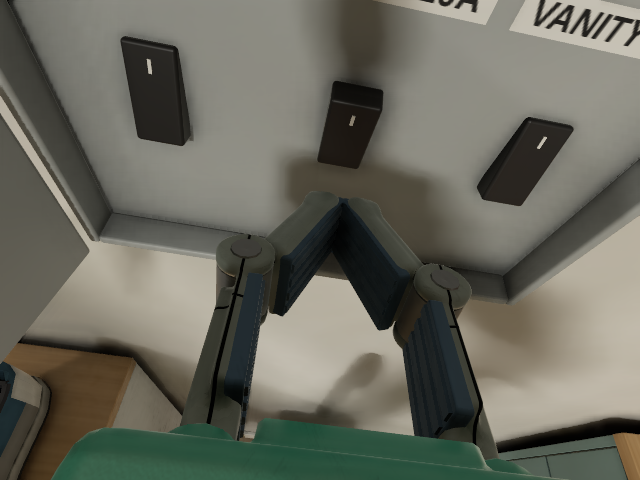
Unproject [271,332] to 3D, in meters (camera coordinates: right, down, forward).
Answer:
(-0.062, 0.119, 0.464)

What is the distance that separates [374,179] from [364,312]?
243mm

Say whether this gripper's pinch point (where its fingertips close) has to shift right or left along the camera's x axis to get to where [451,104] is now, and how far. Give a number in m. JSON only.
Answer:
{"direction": "right", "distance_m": 0.045}

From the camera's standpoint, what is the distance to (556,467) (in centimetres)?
75.6

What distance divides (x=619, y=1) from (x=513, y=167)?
0.062 m

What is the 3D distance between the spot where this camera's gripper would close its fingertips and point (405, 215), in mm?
82

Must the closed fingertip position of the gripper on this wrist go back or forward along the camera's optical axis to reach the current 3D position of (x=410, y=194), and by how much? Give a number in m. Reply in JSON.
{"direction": "forward", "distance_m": 0.057}

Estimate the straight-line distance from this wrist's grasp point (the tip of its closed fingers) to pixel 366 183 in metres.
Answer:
0.062

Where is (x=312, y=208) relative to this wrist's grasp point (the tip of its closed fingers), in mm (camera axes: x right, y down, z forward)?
(-8, -8, -12)

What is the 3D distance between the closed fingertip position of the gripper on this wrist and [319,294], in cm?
24.8

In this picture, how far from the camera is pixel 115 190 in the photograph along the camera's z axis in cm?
20.0

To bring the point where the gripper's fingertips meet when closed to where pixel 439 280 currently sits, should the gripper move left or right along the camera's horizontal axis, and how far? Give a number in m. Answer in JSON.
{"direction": "right", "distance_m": 0.025}

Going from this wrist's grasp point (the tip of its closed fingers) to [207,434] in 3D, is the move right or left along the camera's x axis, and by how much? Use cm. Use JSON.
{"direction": "left", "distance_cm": 2.3}

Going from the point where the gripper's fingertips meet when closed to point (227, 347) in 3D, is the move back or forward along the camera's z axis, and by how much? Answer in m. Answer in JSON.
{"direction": "back", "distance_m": 0.058}

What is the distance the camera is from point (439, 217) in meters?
0.196

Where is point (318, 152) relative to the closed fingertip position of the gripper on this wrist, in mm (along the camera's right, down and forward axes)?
(-7, -38, 37)

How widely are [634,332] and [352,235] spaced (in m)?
0.422

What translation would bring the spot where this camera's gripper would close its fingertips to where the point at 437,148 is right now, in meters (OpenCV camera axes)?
(0.046, -0.038, 0.032)

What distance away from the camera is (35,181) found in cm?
15.4

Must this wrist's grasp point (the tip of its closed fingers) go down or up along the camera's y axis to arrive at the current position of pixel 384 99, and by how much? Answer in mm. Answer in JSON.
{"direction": "up", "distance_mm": 53}
